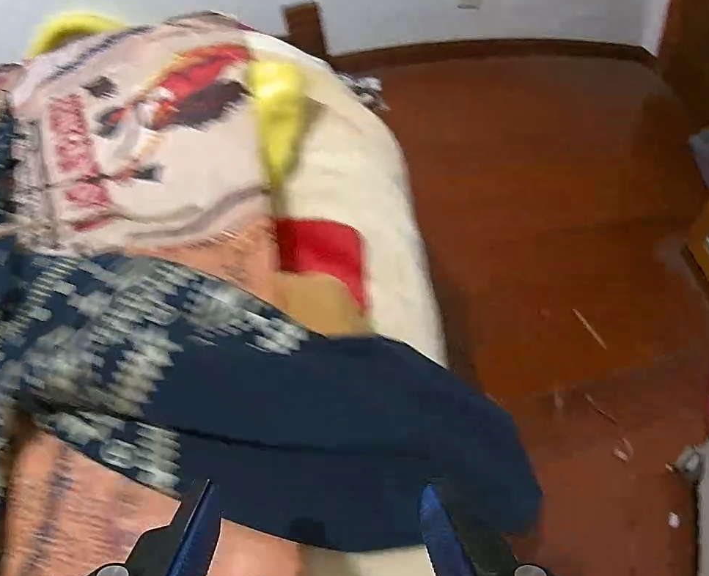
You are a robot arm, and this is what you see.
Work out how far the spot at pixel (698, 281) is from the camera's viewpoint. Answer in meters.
0.861 m
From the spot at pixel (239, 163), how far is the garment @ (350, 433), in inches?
9.3 in
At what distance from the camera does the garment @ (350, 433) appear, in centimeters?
17.6 cm
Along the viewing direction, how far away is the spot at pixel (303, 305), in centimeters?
23.6 cm
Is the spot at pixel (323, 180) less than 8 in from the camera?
no
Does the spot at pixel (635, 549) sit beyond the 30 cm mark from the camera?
yes
